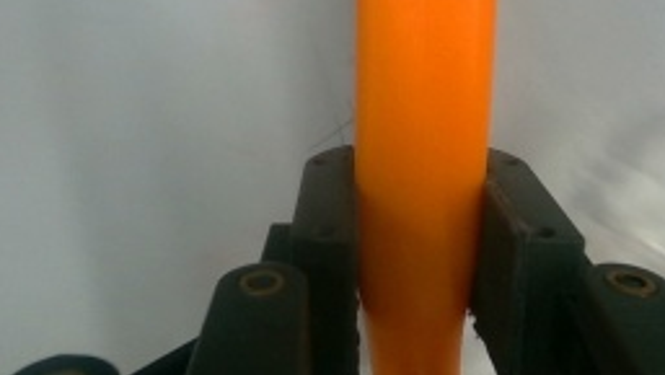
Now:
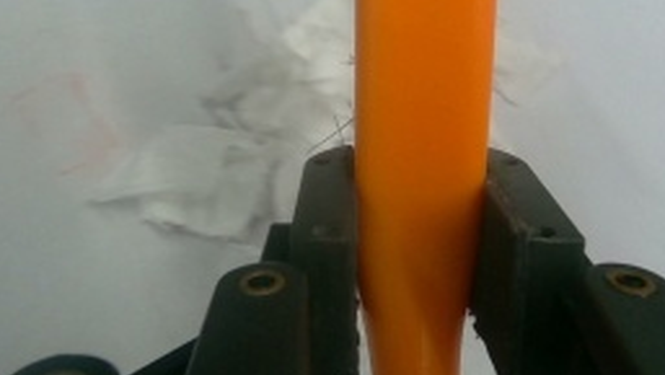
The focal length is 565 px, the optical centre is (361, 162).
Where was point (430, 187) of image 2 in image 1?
moved
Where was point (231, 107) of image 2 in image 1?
hidden
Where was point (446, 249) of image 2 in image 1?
moved
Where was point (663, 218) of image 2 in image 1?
out of view
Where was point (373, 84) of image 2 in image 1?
moved
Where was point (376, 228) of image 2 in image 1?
moved
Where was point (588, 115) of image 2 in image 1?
out of view
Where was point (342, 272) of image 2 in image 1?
on the gripper
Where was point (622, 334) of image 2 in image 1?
on the gripper
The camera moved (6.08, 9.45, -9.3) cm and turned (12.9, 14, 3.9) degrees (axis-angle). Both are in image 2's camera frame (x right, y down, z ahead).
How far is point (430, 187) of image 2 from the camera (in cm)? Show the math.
Match in image 1: it moved, so can't triangulate
Depth ≈ 8.9 cm
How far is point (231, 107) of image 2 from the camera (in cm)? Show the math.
Match in image 1: hidden, so can't triangulate
Depth ≈ 23.4 cm
